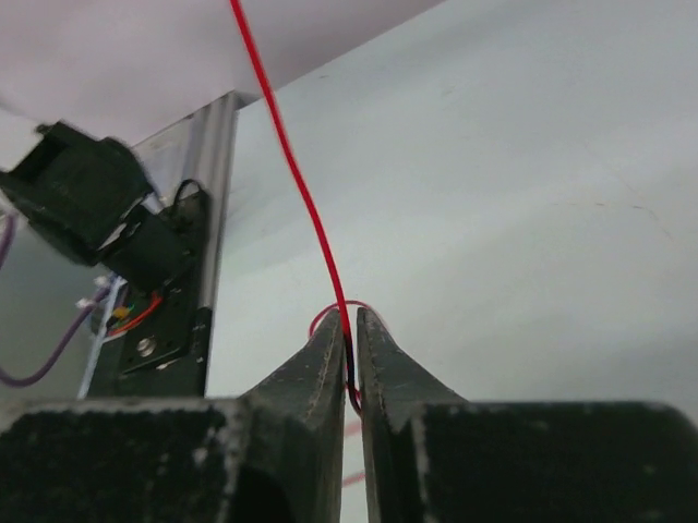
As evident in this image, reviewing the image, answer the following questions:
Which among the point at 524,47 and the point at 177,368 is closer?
the point at 177,368

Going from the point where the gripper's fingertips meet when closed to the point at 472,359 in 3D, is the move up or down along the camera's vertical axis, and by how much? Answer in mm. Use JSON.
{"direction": "down", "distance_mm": 37}

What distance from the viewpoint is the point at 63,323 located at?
0.48m

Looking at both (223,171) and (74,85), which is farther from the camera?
(74,85)

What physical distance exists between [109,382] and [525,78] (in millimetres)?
420

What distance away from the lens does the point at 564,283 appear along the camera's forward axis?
26.1 cm

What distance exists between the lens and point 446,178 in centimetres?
35.4

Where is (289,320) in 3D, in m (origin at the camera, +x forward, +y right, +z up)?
(0.340, -0.043, -0.043)

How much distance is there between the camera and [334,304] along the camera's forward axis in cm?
32.8

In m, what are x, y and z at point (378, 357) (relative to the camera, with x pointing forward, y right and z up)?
(0.099, 0.006, -0.020)

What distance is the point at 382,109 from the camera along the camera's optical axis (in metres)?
0.45

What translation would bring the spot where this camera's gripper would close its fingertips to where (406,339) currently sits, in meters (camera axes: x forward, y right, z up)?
(0.137, 0.034, -0.030)

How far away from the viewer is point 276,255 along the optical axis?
0.39m

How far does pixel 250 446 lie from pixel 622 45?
425 millimetres

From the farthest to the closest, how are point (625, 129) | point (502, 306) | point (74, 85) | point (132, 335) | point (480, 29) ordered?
point (74, 85), point (480, 29), point (132, 335), point (625, 129), point (502, 306)

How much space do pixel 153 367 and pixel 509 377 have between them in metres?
0.27

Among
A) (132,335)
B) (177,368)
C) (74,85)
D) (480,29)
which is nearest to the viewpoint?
(177,368)

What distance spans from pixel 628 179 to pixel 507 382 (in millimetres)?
149

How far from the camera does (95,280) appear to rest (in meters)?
0.50

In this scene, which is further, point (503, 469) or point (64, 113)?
point (64, 113)

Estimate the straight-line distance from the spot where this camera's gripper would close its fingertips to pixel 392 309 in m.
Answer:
0.16

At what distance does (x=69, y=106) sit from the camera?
63.5 cm

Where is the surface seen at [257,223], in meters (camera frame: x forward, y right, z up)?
(0.430, -0.083, 0.034)

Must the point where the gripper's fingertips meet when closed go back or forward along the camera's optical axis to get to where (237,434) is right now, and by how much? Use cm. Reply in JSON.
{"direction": "back", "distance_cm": 11.7}

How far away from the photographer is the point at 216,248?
43.4 centimetres

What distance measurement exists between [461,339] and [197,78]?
0.53 m

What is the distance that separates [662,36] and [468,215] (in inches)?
7.86
